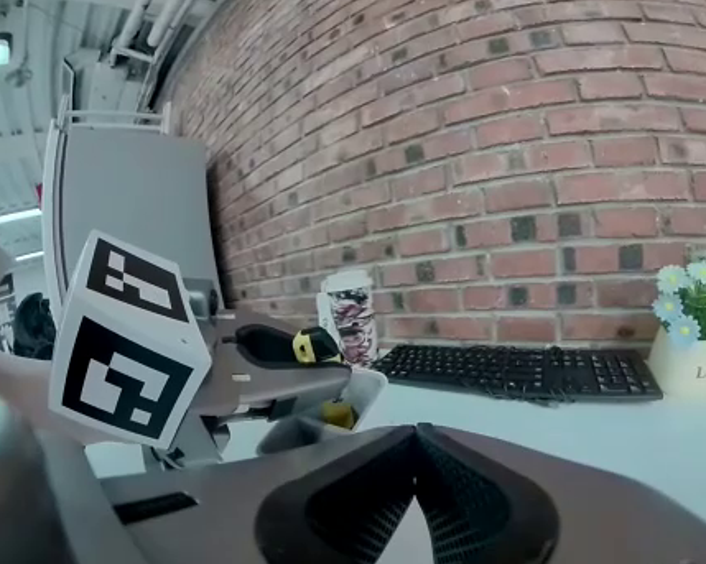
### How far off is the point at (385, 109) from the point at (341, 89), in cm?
around 14.7cm

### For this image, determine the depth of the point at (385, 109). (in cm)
around 45.7cm

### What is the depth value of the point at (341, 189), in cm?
around 56.1cm

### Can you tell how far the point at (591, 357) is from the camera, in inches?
around 9.3in

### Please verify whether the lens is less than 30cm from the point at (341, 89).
no

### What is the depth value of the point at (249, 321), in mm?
around 204mm

